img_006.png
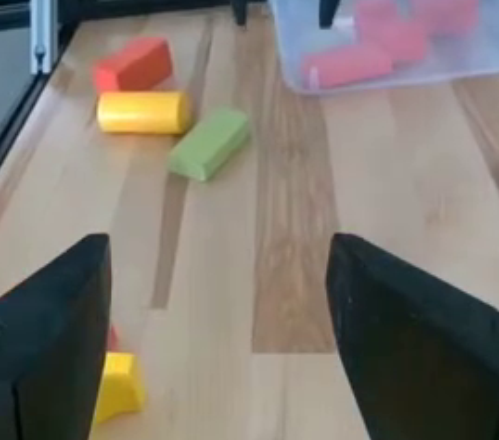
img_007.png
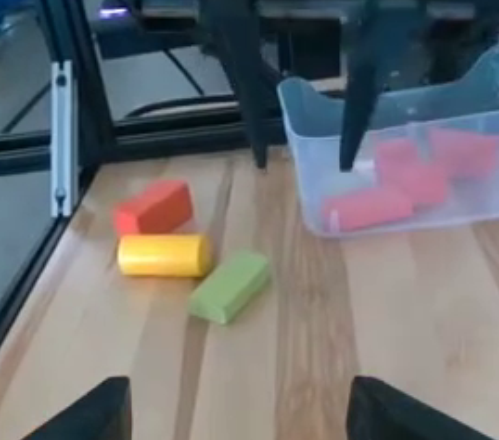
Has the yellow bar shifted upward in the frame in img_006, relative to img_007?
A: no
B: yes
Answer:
B
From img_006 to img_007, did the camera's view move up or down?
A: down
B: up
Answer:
B
